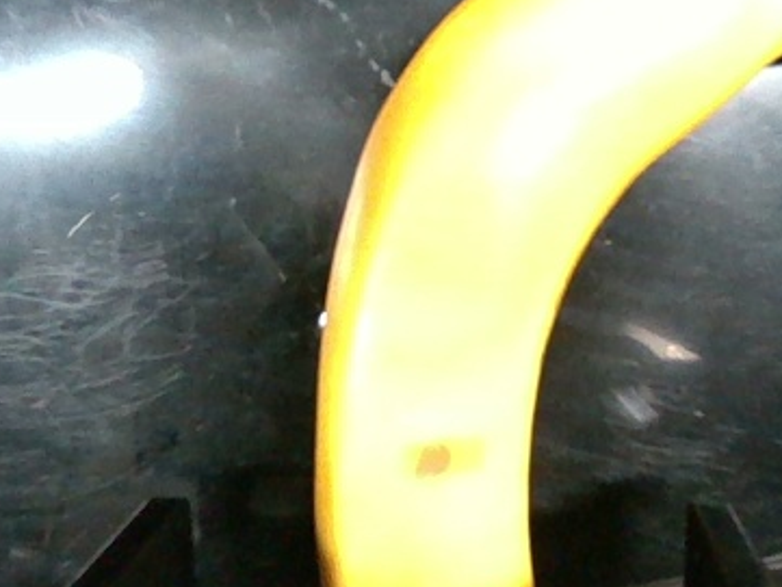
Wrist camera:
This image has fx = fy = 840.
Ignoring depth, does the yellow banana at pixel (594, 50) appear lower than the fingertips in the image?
No.

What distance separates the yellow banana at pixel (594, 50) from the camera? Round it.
12 centimetres.

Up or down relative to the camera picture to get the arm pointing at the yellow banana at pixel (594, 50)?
Up.

